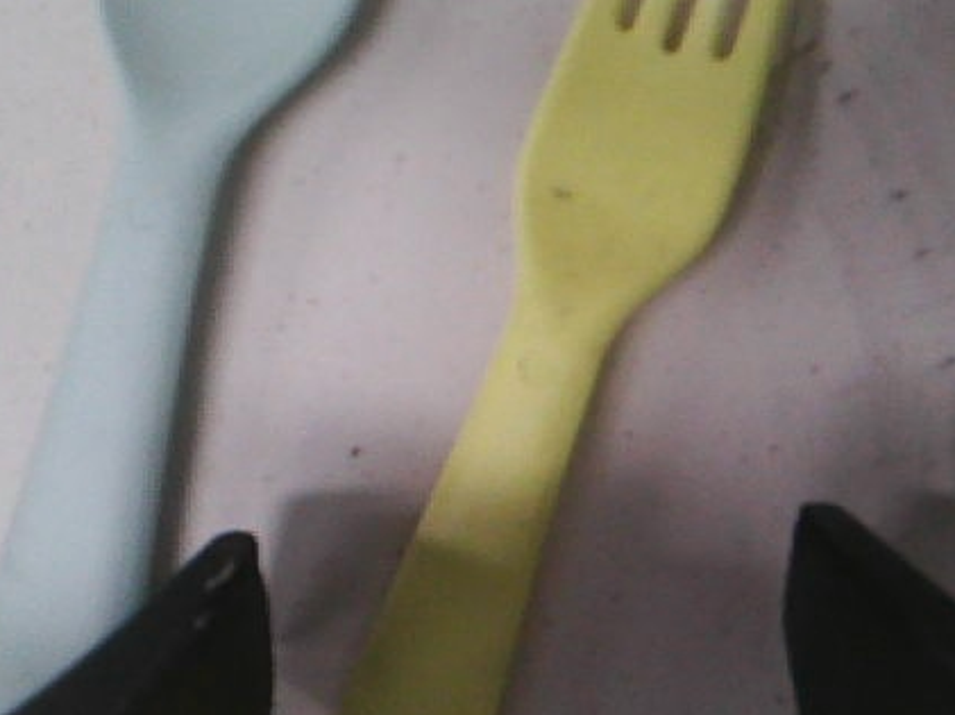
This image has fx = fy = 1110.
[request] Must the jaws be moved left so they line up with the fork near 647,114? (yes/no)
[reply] no
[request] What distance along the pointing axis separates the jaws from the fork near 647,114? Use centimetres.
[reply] approx. 3.0 centimetres
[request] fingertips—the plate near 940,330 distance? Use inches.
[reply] approx. 2.3 inches
